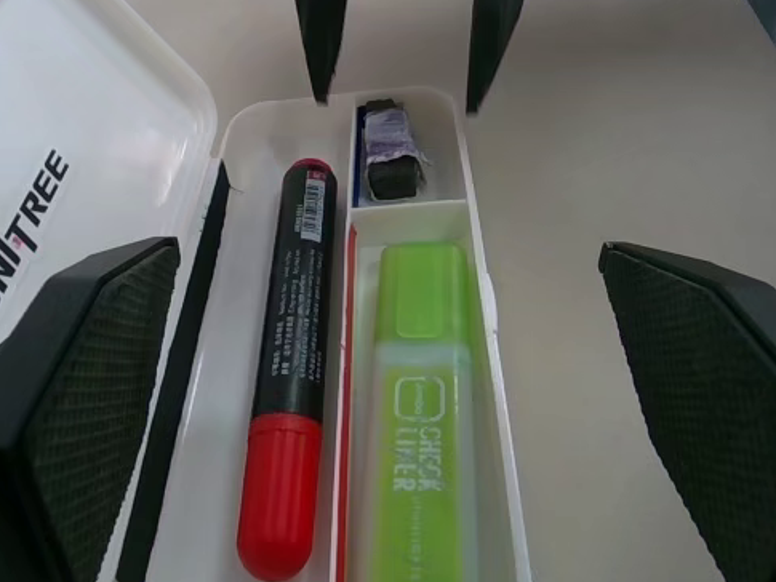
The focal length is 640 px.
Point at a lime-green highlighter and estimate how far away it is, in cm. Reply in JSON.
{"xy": [416, 544], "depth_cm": 13.4}
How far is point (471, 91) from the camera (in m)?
0.200
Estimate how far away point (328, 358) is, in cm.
18.4
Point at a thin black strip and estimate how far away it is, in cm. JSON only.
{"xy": [160, 472], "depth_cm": 16.5}
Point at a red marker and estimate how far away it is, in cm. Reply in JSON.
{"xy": [284, 440], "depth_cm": 15.6}
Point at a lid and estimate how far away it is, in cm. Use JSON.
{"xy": [32, 136], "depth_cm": 16.7}
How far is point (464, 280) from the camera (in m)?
0.184
